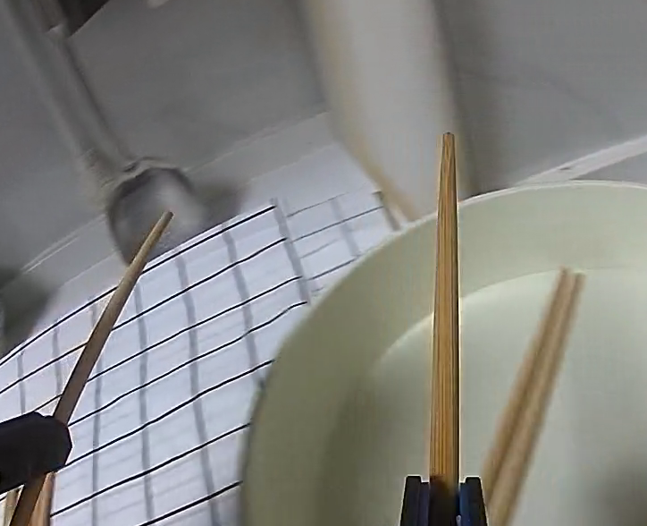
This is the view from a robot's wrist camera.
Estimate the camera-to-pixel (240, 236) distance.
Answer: Depth: 0.464 meters.
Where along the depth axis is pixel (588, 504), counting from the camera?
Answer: 0.200 meters, roughly.
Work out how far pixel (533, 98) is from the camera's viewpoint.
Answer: The depth is 0.329 meters.
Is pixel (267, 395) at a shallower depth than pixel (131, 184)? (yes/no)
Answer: yes
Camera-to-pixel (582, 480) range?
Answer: The camera is 0.210 meters from pixel (582, 480).
